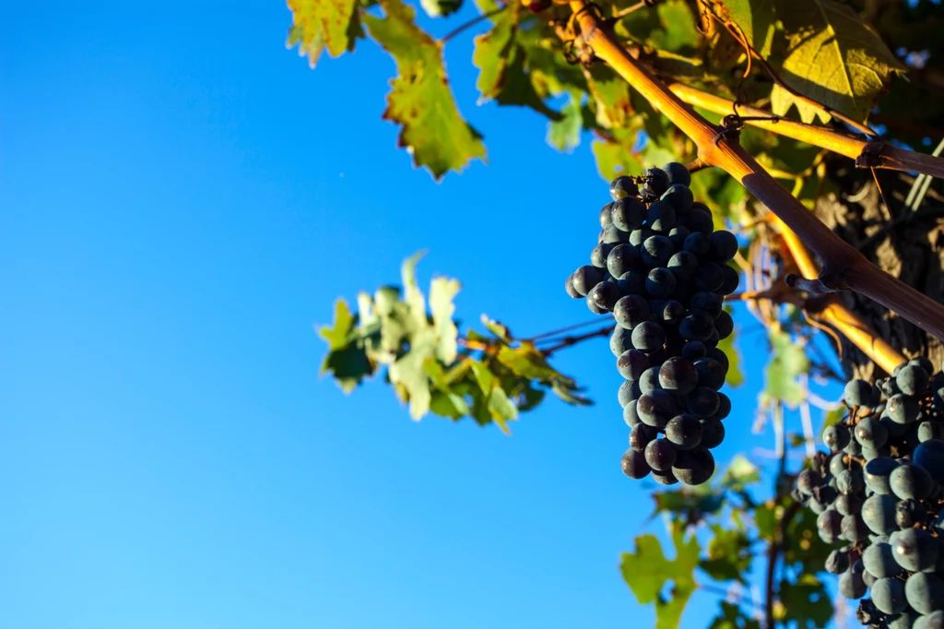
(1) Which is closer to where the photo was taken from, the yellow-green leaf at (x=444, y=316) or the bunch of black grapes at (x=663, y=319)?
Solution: the bunch of black grapes
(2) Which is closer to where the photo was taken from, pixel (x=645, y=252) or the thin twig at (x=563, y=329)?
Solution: pixel (x=645, y=252)
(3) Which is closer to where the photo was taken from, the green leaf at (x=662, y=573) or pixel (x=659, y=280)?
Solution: pixel (x=659, y=280)
